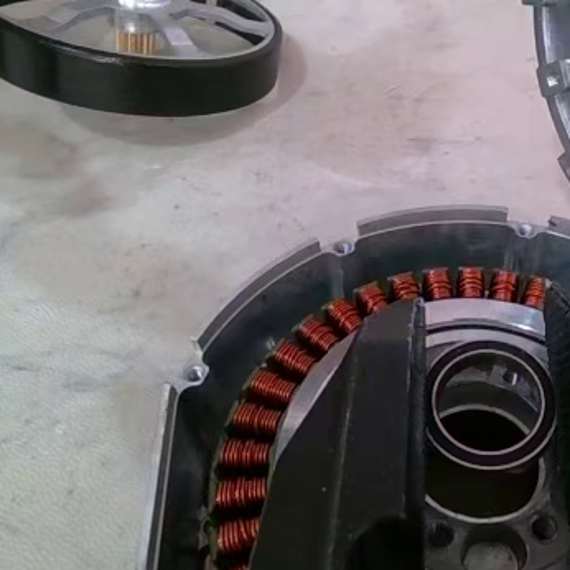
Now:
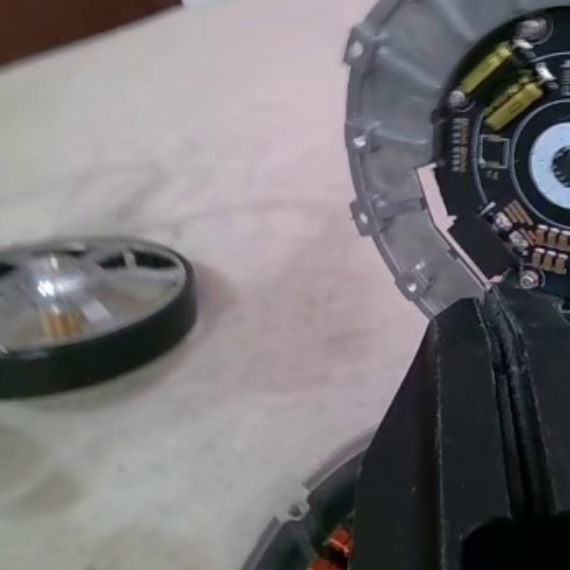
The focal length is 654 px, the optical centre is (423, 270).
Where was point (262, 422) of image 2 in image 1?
[331, 201]
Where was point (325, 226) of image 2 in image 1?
[425, 27]
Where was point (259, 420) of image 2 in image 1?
[327, 198]
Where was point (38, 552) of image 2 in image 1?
[85, 264]
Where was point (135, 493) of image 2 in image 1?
[190, 234]
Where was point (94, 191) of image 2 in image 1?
out of view
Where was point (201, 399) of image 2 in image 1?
[269, 163]
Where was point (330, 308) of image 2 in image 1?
[417, 110]
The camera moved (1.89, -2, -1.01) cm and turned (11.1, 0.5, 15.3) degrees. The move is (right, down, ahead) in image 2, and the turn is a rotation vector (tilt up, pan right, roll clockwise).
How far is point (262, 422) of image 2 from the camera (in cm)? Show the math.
Match in image 1: (331, 201)
Lens distortion: small
Corrected for the turn = (331, 201) rotated by (-11.1, -0.5, -15.3) degrees = (327, 354)
Disparity in y = 354 - 422 = -68 px
Pixels from centre = 354 - 270 = 84 px
Depth = (focal length * move down - pixels from centre * move ahead) / disparity = (654 * (-2) - 84 * (-1.01)) / (-68) = (-1308 - (-84.84)) / (-68) = -1223.16 / (-68) = 18.0 cm
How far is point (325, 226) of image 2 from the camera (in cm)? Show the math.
Match in image 1: (425, 27)
Lens distortion: small
Corrected for the turn = (425, 27) rotated by (-11.1, -0.5, -15.3) degrees = (375, 170)
Disparity in y = 170 - 226 = -56 px
Pixels from centre = 170 - 270 = -100 px
Depth = (focal length * move down - pixels from centre * move ahead) / disparity = (654 * (-2) - (-100) * (-1.01)) / (-56) = (-1308 - 101) / (-56) = -1409 / (-56) = 25.2 cm
